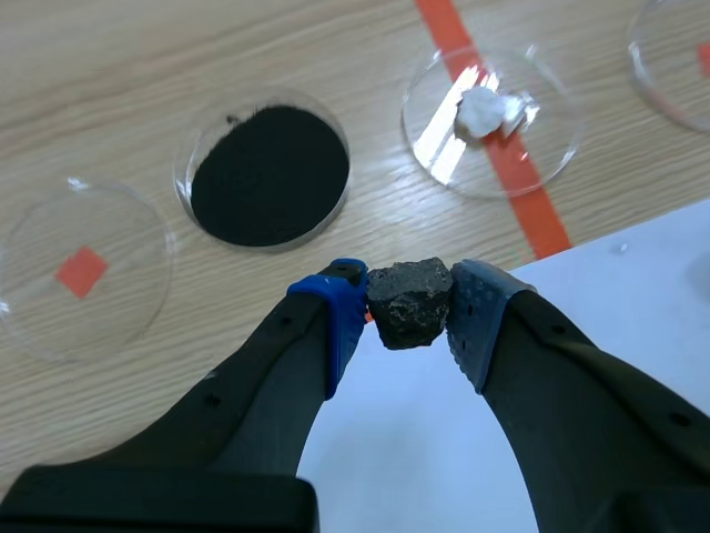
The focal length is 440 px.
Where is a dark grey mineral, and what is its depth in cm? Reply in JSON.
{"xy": [411, 301], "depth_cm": 12.7}
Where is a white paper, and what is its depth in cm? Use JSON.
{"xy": [621, 300], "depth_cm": 21.0}
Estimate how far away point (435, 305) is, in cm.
12.8
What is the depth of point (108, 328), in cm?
21.3
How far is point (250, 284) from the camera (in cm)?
21.6
